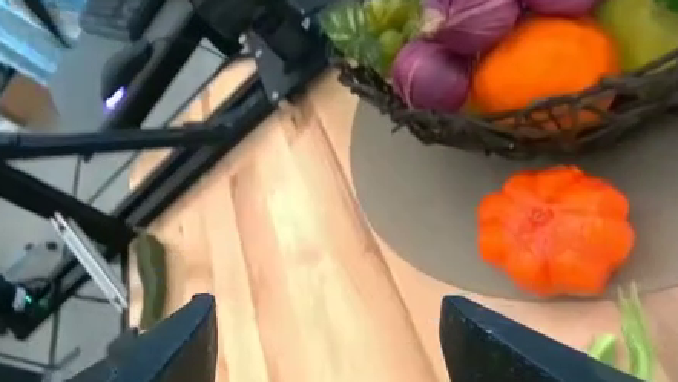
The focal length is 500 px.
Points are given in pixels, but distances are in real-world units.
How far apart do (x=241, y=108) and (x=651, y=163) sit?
43.3 centimetres

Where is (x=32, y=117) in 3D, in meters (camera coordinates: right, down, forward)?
(-3.016, -0.732, 4.661)

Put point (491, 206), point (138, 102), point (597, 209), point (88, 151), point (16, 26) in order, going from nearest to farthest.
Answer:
point (597, 209)
point (491, 206)
point (88, 151)
point (138, 102)
point (16, 26)

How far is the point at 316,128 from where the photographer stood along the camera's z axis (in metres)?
0.55

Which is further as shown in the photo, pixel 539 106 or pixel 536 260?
pixel 536 260

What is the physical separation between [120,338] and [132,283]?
7.9 centimetres

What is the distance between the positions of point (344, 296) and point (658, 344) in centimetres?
21.4

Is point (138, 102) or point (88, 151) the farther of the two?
point (138, 102)

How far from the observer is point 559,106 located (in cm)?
25.2

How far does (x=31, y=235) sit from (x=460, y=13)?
12.482 ft

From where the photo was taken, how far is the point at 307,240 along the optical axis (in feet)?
1.54

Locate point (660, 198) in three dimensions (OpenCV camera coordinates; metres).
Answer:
(0.187, 0.005, 0.309)

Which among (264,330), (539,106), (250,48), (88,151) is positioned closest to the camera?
(539,106)

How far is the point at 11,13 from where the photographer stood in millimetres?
3961

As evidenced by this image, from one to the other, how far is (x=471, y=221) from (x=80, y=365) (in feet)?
7.76

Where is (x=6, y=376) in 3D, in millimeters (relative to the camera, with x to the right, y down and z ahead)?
(-1558, 868, 2114)

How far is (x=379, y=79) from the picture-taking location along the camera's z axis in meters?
0.35

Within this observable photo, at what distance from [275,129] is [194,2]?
0.17 m

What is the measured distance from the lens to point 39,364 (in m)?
2.32

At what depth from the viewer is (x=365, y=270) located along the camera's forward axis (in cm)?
41.0

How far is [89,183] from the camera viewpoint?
296.3cm

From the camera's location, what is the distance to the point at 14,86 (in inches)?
175.39

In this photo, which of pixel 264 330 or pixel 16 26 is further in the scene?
pixel 16 26
